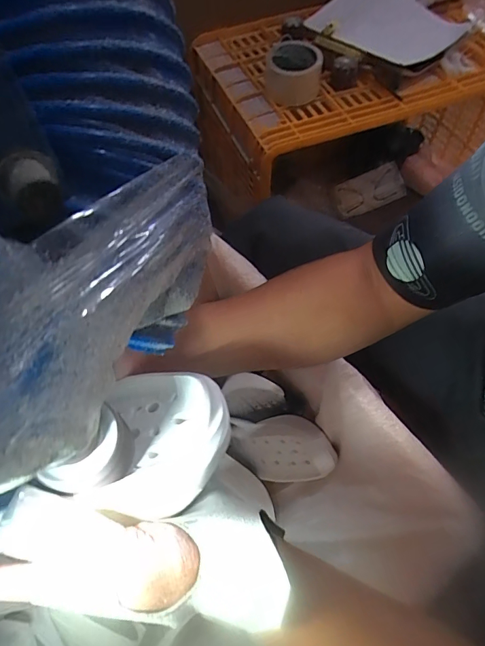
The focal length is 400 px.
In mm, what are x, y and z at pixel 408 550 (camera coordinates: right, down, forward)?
(171, 235, 415)

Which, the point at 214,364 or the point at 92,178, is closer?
the point at 92,178

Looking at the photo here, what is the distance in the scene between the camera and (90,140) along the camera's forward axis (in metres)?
0.162

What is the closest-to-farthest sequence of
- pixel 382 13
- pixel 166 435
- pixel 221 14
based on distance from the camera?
pixel 166 435
pixel 221 14
pixel 382 13

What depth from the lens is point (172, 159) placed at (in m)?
0.177

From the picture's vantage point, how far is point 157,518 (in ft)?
0.768

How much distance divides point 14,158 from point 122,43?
0.230 feet

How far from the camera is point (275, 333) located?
340 mm

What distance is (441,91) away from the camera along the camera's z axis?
711mm

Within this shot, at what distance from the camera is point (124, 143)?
16.7 cm

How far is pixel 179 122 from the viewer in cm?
18.4

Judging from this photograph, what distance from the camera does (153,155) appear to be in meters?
0.174

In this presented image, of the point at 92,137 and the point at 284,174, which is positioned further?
the point at 284,174

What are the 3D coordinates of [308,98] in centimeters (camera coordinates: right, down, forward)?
(11.7, -39.6, 70.9)

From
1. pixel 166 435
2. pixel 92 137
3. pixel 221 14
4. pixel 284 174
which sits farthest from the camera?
pixel 284 174

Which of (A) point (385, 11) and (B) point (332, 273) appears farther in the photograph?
(A) point (385, 11)

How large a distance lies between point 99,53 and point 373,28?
3.013 feet

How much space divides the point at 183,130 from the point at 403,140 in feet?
3.683

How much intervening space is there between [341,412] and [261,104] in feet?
1.821

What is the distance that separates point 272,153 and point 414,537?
56.3 centimetres

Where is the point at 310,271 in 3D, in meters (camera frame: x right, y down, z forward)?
(0.064, -0.048, 0.375)

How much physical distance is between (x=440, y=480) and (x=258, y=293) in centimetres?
27.4

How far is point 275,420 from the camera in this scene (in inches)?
24.76
